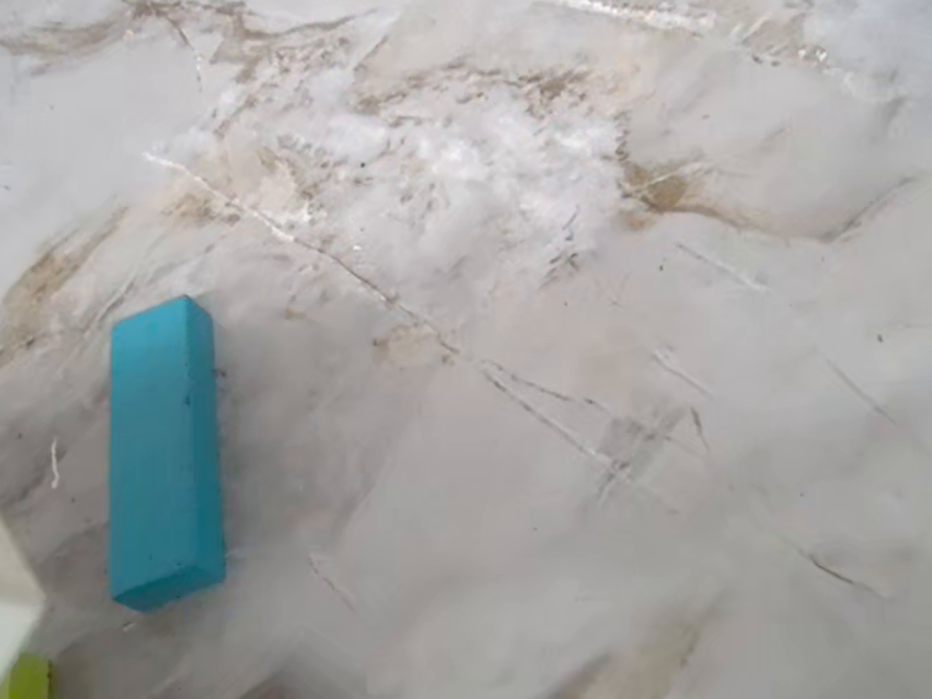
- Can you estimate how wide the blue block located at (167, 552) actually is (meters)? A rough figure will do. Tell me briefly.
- The real-world width of the blue block located at (167, 552) is close to 0.03 meters.
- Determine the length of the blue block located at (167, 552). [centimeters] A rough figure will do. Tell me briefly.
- Tip to tip, the blue block located at (167, 552) measures about 9 centimeters.
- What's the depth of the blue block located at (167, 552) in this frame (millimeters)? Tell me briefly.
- The blue block located at (167, 552) appears at a camera distance of 277 millimeters.
